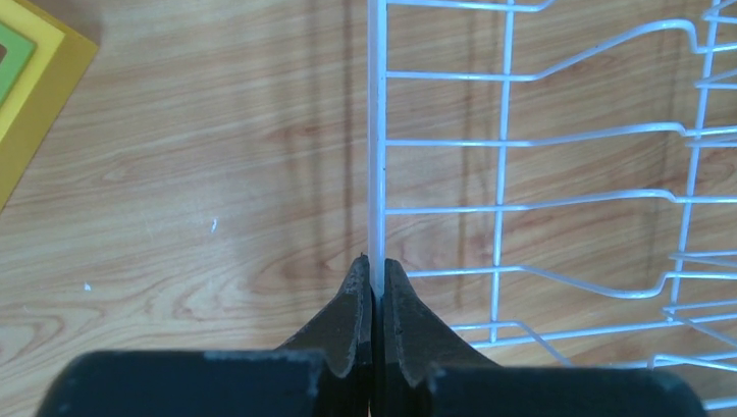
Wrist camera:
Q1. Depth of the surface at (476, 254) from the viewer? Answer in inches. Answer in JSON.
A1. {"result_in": 9.4}

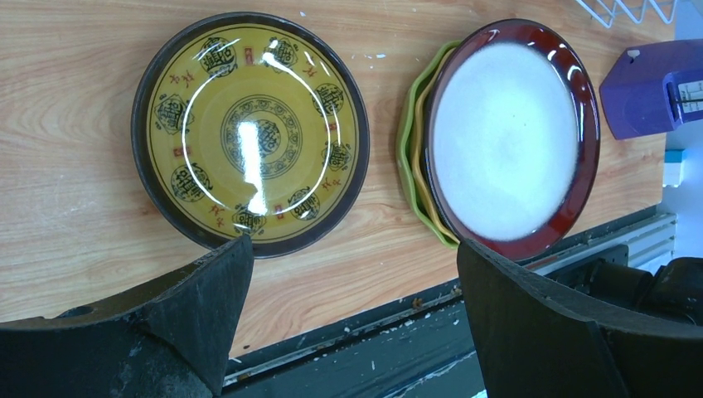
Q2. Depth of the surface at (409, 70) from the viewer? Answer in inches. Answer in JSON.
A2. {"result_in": 12.0}

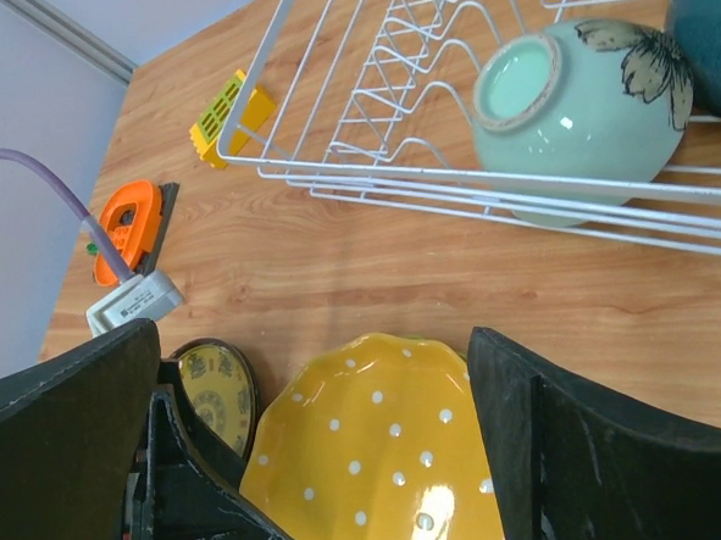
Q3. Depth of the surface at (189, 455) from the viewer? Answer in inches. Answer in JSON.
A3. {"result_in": 9.8}

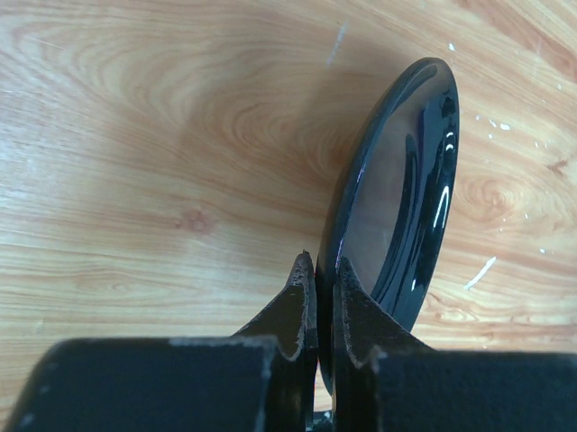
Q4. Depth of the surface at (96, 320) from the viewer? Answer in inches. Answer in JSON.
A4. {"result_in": 7.0}

